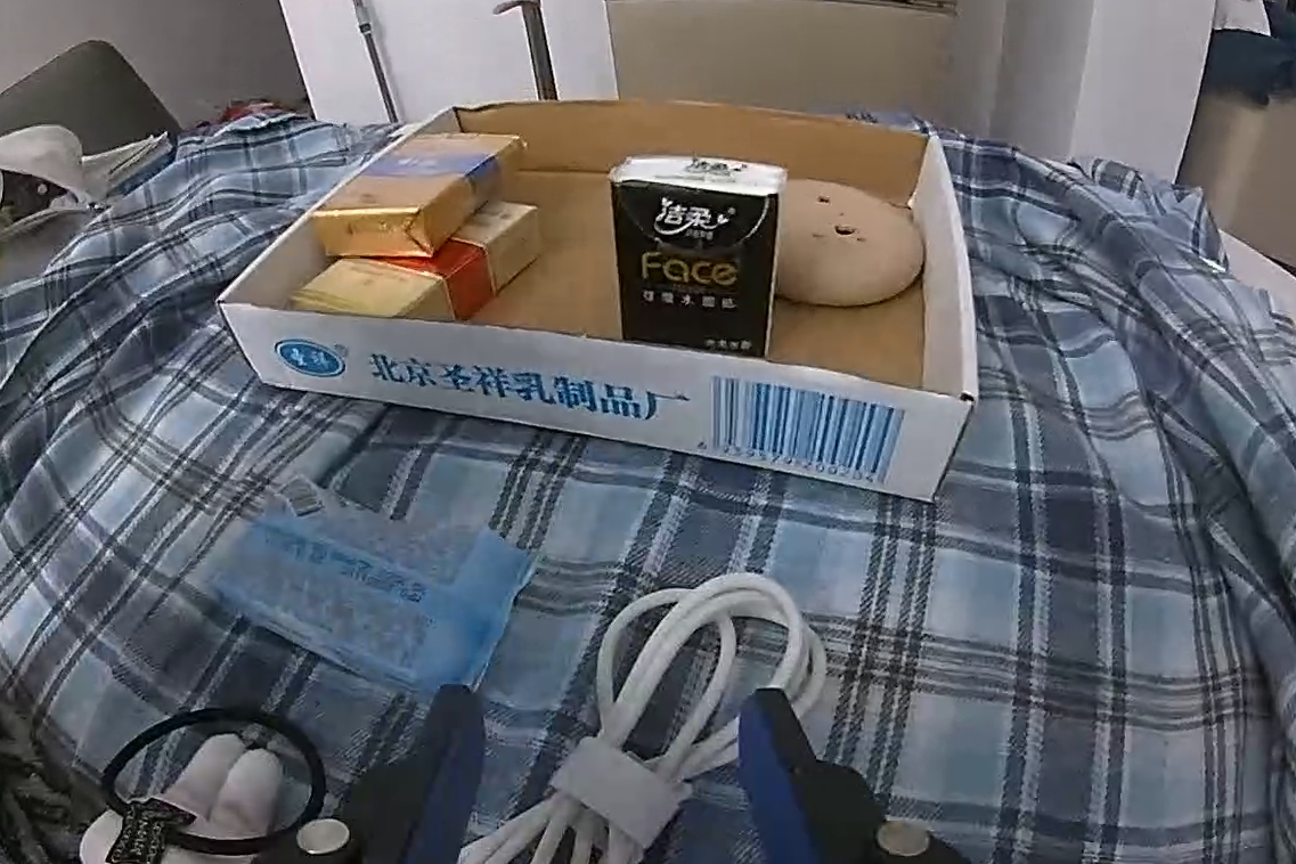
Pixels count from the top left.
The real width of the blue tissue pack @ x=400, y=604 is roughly 3.7 centimeters.
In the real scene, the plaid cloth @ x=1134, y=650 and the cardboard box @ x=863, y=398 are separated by 10.2 centimeters, point to point.
